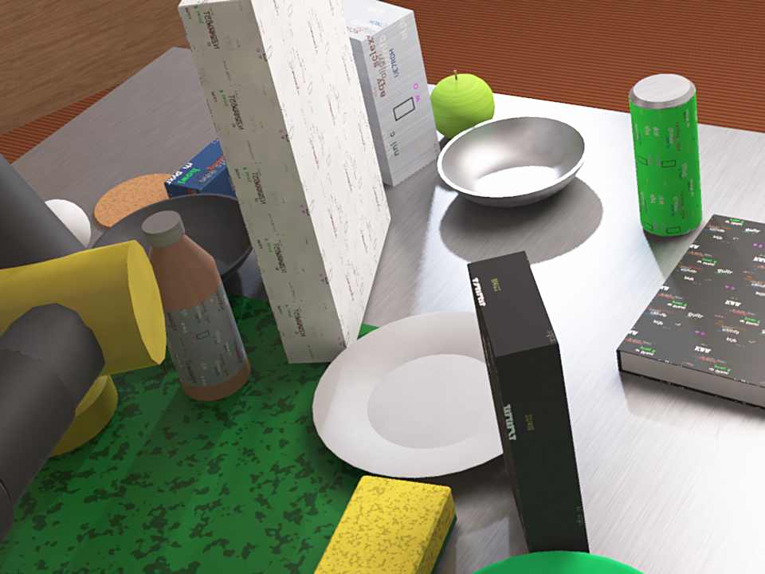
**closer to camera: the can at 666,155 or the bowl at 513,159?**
The can.

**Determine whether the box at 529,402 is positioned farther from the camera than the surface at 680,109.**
No.

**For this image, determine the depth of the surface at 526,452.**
Approx. 773 mm.

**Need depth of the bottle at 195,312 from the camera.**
Approx. 987 mm.

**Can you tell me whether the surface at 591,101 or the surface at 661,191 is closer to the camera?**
The surface at 661,191.

